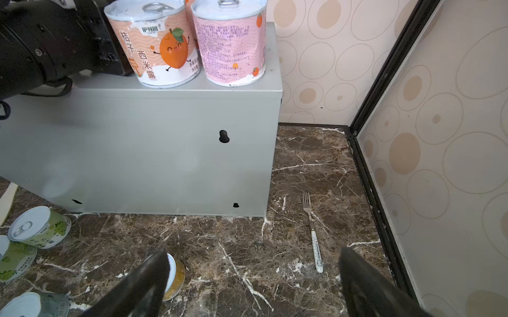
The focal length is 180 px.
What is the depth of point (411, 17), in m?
0.429
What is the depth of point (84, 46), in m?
0.178
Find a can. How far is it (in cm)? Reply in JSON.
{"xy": [150, 25], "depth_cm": 15.2}
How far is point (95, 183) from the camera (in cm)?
35.6
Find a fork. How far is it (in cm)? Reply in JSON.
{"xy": [305, 196], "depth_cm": 49.7}
